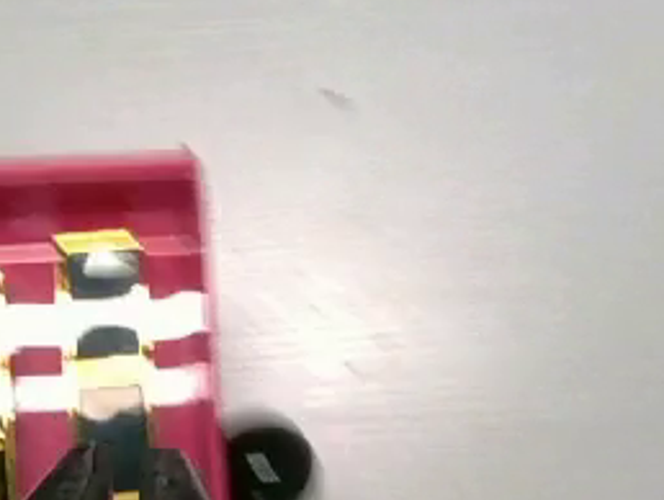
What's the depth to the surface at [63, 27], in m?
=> Approximately 0.433 meters
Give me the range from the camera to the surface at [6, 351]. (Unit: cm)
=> Approximately 25.2 centimeters
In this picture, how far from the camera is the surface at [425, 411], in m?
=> Approximately 0.411 meters
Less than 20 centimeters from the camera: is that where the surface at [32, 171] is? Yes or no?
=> No
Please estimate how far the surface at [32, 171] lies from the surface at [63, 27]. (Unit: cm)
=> Approximately 19.4 centimeters
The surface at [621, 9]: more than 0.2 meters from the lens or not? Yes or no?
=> Yes
